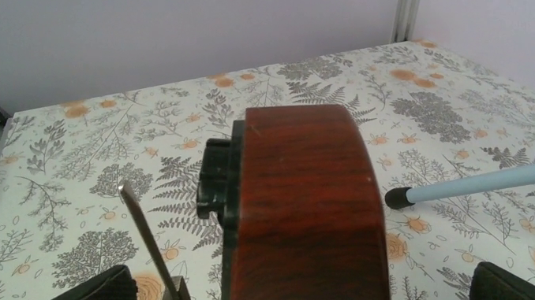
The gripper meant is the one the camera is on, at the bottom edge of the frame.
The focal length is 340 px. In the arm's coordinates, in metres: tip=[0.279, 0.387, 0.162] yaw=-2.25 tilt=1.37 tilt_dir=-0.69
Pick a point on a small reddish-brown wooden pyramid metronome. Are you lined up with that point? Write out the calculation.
Small reddish-brown wooden pyramid metronome: pixel (303, 194)
Going straight down, the gripper lands at: (305, 286)
Offset right in the image: about -0.002 m
Offset up in the image: about -0.013 m, after correcting for the viewing angle (in raw pixels, the point is above the landing spot)
Image right, in the arm's axes = (cos(yaw), sin(yaw)) = (cos(-2.25), sin(-2.25)) = (-0.628, -0.778)
Image up, in the arm's axes = (-sin(yaw), cos(yaw)) = (0.778, -0.628)
Move = offset right * image right + offset up * image up = -0.002 * (-0.628, -0.778) + (-0.013) * (0.778, -0.628) = (-0.009, 0.010) m
New position = tip + move = (0.279, 0.387) + (-0.009, 0.010) = (0.270, 0.397) m
Distance to move = sqrt((-0.009)^2 + 0.010^2) = 0.013 m
Lined up (within 0.02 m)? 0.013 < 0.02, so yes
